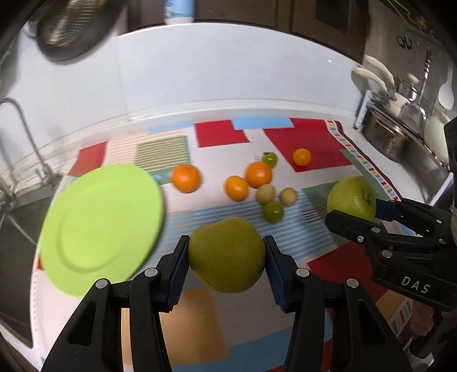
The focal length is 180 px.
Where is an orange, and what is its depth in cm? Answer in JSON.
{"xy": [184, 176], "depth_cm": 22.6}
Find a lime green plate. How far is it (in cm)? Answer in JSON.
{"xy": [102, 227], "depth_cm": 19.1}
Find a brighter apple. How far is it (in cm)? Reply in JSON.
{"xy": [351, 195], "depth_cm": 11.8}
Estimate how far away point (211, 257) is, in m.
0.089
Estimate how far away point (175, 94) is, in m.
0.322
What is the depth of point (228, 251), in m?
0.089
